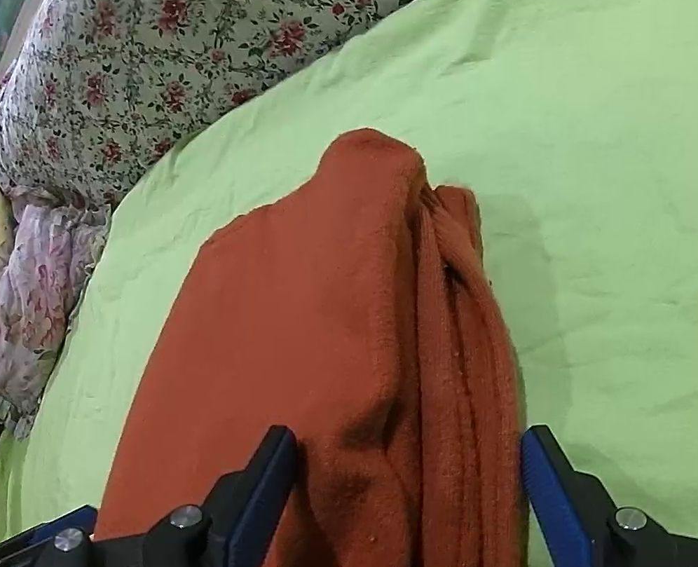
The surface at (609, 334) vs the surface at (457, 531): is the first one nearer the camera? No.
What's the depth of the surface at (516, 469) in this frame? 109 mm.
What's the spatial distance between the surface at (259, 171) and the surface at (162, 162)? 241 mm.
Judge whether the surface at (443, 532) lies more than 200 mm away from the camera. No.
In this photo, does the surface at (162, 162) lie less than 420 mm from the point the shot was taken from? No.
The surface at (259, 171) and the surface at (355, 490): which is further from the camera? The surface at (259, 171).
